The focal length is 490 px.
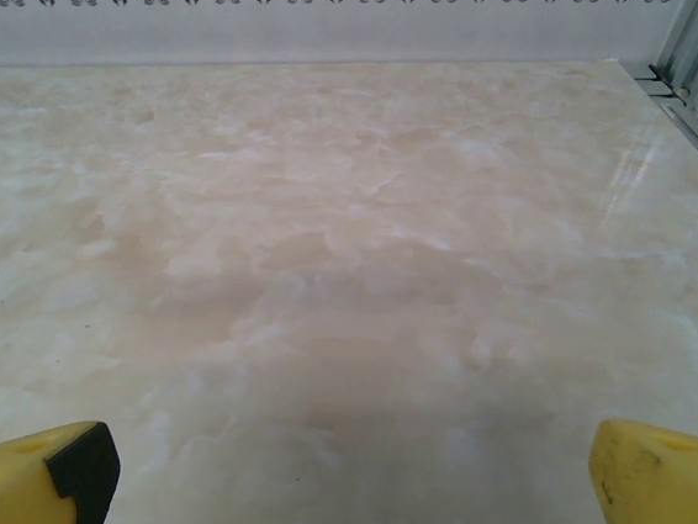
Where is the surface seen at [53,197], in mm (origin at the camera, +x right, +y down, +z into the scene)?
(-171, -37, 279)

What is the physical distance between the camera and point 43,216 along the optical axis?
267mm

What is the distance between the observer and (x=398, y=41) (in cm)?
42.4

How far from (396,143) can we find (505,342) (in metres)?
0.159

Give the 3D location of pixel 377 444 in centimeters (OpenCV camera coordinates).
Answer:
(1.1, 6.7, 17.8)

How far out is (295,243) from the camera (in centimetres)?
25.1

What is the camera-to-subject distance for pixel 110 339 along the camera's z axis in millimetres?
210

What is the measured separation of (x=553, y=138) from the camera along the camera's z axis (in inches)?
12.57

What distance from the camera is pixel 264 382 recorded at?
0.196 m

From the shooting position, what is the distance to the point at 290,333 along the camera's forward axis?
212 mm

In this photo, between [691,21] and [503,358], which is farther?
[691,21]

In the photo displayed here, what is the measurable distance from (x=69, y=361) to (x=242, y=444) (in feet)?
0.281

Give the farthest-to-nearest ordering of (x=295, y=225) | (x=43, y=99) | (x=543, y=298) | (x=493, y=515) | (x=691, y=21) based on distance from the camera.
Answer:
(x=691, y=21), (x=43, y=99), (x=295, y=225), (x=543, y=298), (x=493, y=515)

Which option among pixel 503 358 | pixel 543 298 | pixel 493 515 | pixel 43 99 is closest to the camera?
pixel 493 515

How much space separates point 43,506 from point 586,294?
0.221 metres

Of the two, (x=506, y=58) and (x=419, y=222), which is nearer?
(x=419, y=222)

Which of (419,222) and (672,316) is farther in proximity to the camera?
(419,222)

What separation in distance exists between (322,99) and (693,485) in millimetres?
334

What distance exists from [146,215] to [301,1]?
0.243 metres

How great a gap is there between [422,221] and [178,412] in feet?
0.502

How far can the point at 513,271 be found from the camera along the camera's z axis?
23.7cm

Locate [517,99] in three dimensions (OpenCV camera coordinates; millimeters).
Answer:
(124, -120, 356)

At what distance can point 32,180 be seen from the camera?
29.0cm
